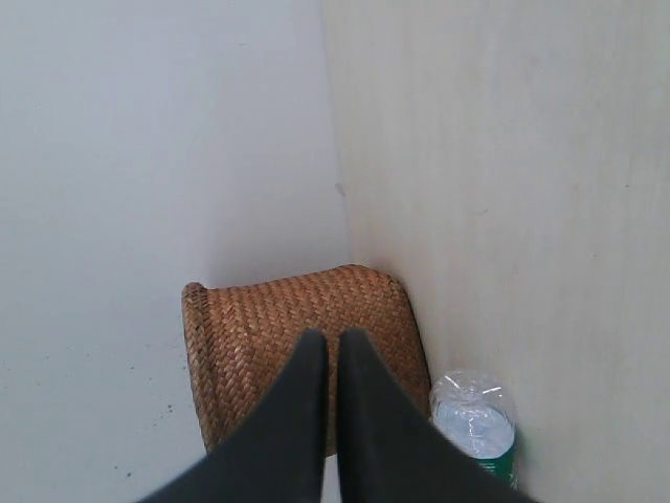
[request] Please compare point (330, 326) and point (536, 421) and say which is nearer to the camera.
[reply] Point (536, 421).
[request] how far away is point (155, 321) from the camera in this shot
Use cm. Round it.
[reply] 69 cm.
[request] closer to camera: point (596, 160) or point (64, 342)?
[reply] Point (596, 160).
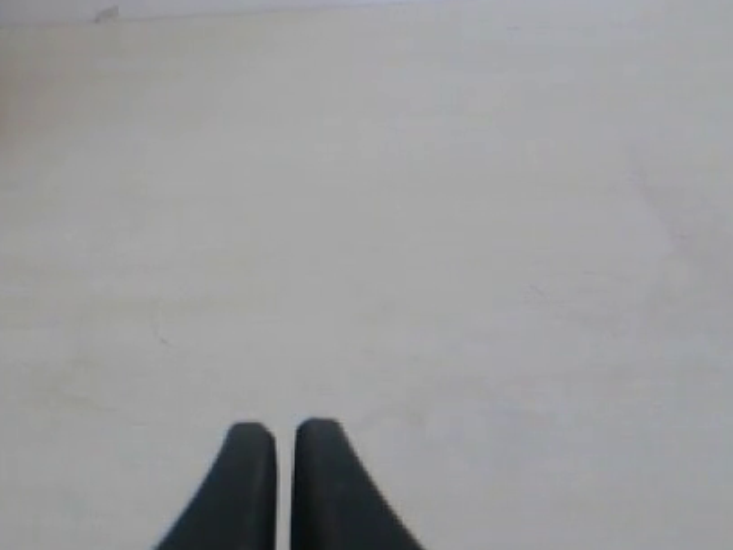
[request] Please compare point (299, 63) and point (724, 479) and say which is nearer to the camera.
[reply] Point (724, 479).
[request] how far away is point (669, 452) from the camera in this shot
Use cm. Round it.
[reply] 31 cm.
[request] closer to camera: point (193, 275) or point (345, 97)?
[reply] Point (193, 275).
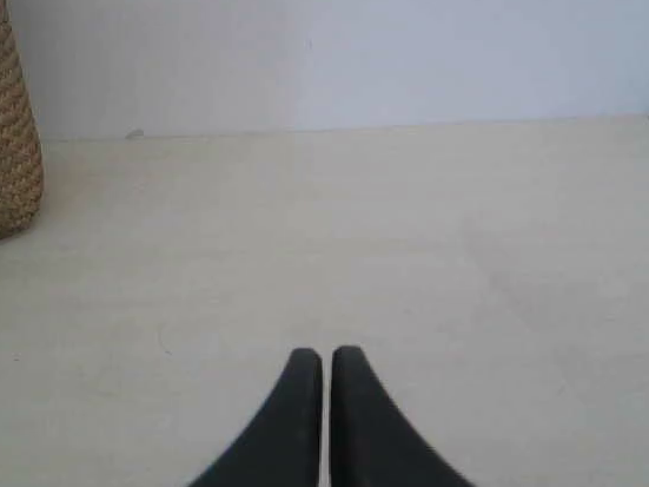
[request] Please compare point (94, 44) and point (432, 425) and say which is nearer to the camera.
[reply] Point (432, 425).
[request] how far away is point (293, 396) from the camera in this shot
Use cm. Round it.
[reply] 9 cm.
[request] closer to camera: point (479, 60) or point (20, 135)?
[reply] Point (20, 135).
